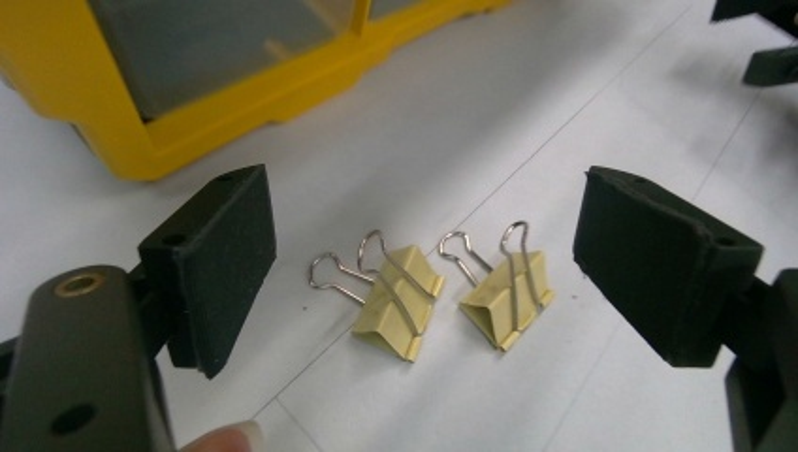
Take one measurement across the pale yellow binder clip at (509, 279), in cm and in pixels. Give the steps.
Real span ≈ 3.9 cm
Edges: (468, 295), (545, 265)
Span in the image = √((545 - 468)² + (295 - 265)²) = 83 px
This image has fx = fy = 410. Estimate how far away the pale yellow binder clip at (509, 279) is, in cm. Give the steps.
Distance from the camera = focal length × real span / span in the image = 410 × 3.9 / 83 = 19.3 cm
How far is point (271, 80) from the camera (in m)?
0.190
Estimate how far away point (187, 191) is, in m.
0.180
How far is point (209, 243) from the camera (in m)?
0.075
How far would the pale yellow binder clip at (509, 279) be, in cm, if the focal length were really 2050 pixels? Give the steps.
Distance from the camera = focal length × real span / span in the image = 2050 × 3.9 / 83 = 96.3 cm
